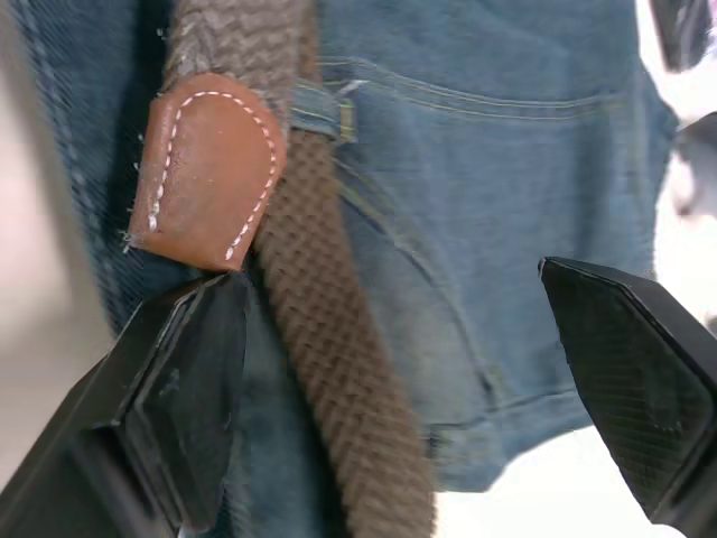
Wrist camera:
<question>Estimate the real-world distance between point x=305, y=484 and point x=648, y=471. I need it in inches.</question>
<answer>2.7 in</answer>
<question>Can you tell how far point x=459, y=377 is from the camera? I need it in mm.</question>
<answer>163 mm</answer>
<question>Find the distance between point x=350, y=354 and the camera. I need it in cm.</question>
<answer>10.2 cm</answer>
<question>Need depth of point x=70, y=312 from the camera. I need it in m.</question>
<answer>0.084 m</answer>
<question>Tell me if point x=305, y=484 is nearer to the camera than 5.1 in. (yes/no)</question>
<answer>Yes</answer>
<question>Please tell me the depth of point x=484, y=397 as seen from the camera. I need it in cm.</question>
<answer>17.3 cm</answer>
